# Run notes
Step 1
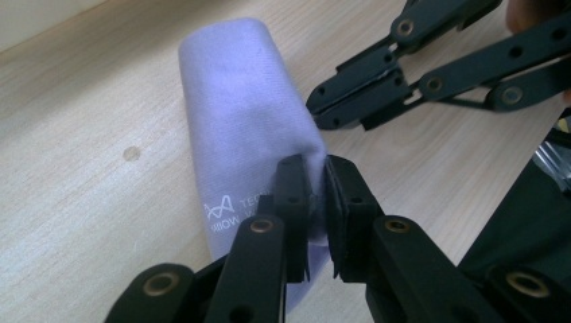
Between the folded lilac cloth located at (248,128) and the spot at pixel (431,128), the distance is 4.8 inches.
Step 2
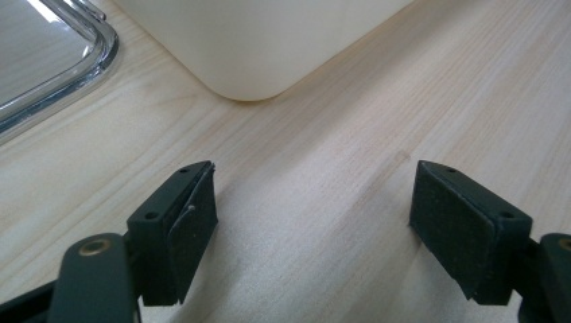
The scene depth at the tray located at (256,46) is 4.1 inches.
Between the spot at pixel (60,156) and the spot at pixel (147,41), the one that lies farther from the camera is the spot at pixel (147,41).
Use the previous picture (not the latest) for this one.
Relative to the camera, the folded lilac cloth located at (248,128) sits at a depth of 3.3 inches.
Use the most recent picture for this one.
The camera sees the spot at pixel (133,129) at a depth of 4.9 inches.
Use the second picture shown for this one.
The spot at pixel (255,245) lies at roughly 3.9 inches from the camera.
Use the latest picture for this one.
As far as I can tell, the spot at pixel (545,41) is 6.1 inches from the camera.
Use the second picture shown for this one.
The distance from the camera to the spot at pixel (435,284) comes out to 3.7 inches.
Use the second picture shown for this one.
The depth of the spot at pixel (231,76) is 4.6 inches.
